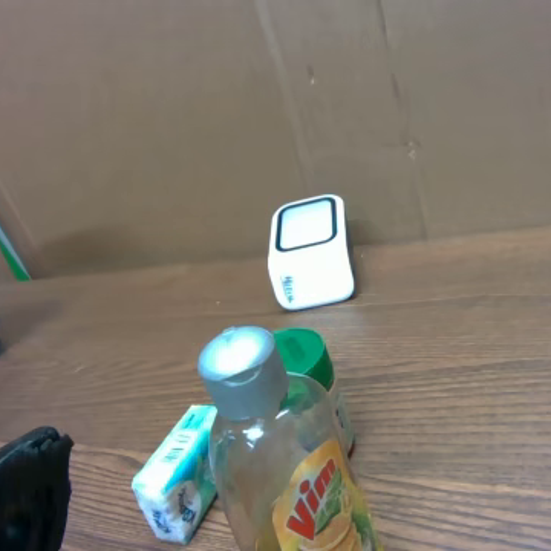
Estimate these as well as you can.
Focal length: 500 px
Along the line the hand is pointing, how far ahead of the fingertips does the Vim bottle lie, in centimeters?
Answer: 7.4
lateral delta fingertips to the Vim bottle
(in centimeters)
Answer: 1.9 to the left
